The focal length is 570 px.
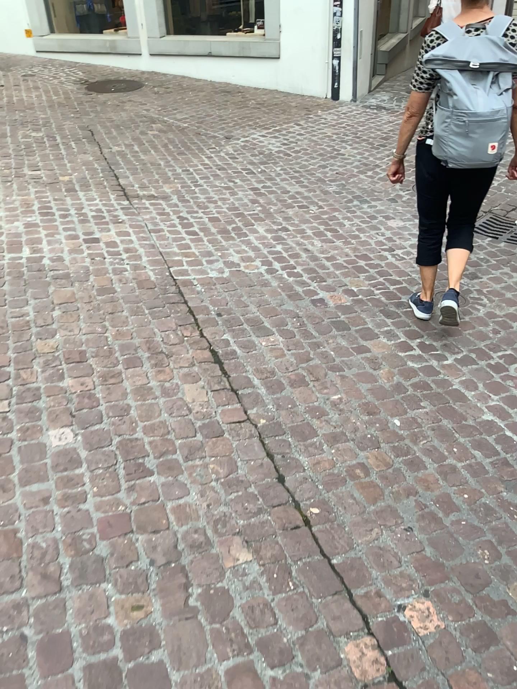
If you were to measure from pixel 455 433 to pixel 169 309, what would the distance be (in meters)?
1.43

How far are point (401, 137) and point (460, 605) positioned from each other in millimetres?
1860

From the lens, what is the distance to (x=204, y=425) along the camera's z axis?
2.14 meters

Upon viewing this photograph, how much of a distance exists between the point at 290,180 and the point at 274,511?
3317 mm

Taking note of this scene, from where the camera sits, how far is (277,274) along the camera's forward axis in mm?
3236

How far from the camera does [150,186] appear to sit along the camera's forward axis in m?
4.28

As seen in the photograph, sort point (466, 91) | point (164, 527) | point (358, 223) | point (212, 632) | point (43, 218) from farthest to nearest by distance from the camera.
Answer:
point (358, 223)
point (43, 218)
point (466, 91)
point (164, 527)
point (212, 632)

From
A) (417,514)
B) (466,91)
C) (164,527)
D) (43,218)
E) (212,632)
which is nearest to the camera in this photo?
(212,632)

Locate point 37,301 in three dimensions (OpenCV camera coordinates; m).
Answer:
(-1.06, -0.17, 2.76)

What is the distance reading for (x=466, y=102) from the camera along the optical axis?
85.6 inches

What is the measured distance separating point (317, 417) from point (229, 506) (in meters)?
0.57

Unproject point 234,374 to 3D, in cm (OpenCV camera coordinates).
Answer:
(-10, 16, 243)

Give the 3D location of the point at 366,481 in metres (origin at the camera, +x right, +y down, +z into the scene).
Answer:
(0.37, 0.50, 1.97)

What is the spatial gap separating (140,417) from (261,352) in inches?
26.7

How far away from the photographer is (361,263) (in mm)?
3418

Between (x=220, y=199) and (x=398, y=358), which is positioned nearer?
(x=398, y=358)

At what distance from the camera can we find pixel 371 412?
2.29 m

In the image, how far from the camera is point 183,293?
2.96m

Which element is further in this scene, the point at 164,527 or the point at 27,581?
the point at 164,527

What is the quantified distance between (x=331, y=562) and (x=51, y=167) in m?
3.88

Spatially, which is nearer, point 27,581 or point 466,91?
point 27,581

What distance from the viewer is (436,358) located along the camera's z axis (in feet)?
8.65

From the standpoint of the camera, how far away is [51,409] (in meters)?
2.12
